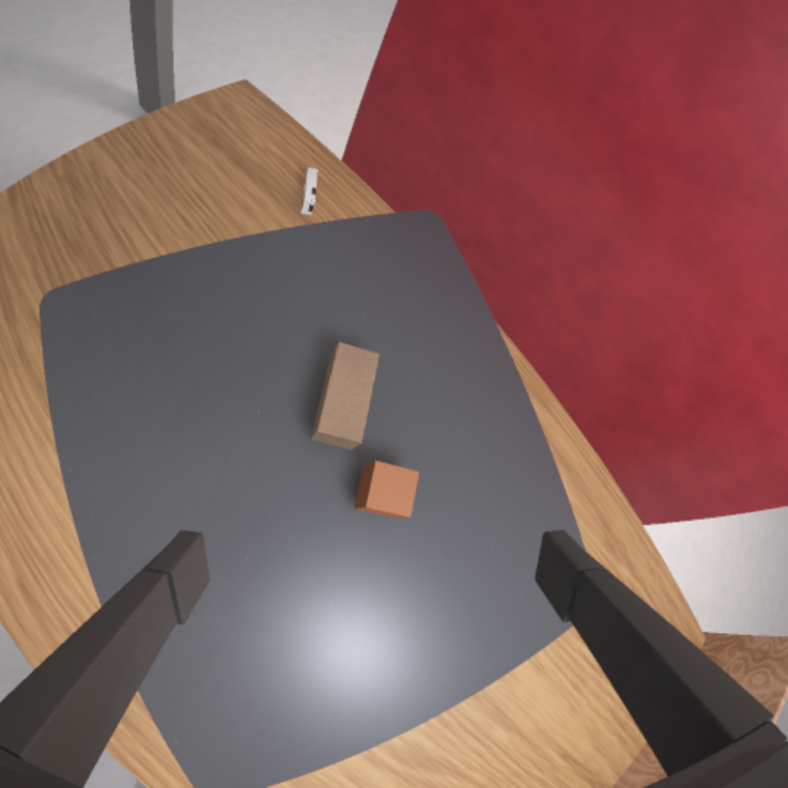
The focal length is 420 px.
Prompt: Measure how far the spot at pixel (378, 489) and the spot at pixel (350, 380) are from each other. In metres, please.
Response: around 0.090 m

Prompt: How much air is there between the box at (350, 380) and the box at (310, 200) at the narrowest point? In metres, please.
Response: around 0.165 m

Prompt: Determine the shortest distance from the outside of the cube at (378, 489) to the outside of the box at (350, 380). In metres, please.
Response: around 0.018 m

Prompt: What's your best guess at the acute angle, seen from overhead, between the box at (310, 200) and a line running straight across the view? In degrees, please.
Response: around 89°

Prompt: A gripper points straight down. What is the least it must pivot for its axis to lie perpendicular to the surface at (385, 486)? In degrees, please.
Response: around 0°

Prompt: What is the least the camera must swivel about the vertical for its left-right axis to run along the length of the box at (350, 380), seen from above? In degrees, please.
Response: around 80°

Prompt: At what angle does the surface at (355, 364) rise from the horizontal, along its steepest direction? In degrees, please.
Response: around 0°

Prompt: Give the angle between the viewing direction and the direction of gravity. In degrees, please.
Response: around 26°

